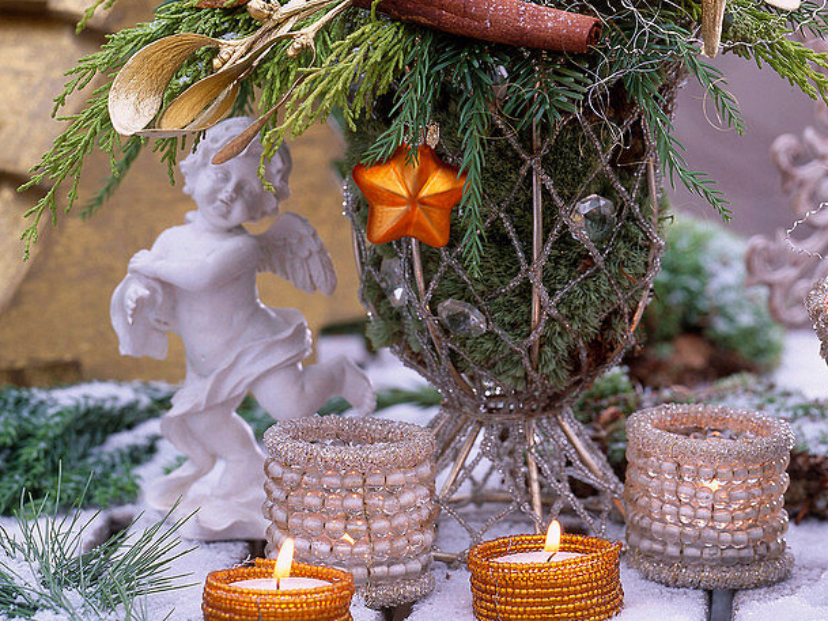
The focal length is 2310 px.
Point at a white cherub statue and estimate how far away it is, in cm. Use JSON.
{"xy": [229, 332], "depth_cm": 92.5}
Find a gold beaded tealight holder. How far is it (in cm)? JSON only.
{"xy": [707, 496], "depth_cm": 88.5}
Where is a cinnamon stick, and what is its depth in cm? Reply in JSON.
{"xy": [473, 14], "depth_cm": 82.7}
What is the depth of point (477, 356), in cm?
90.9
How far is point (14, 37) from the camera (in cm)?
110.9
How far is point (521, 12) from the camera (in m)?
0.826
